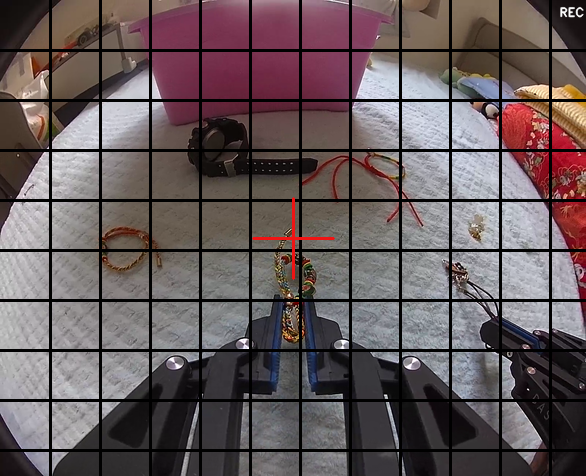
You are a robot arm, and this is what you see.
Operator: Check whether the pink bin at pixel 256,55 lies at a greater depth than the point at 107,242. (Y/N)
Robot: Y.
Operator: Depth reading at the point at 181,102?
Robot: Maybe 244 mm.
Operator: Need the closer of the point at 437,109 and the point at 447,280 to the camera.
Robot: Looks like the point at 447,280.
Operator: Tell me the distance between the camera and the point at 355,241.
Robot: I'd estimate 177 mm.
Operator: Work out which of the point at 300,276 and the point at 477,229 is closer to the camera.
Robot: The point at 300,276 sits closer.
